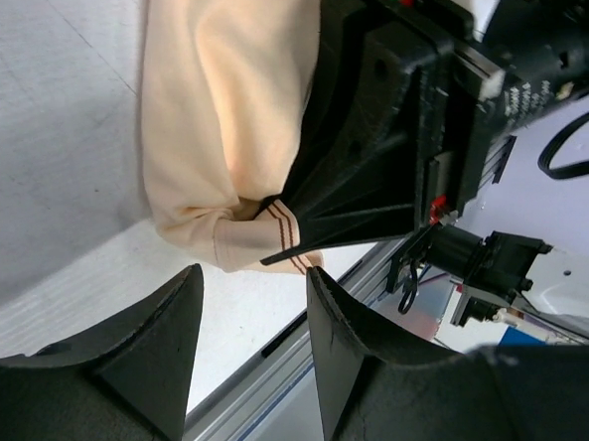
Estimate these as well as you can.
<question>State the distance between the gripper fingertips and the cloth seen at (x=232, y=49).</question>
<answer>~9 cm</answer>
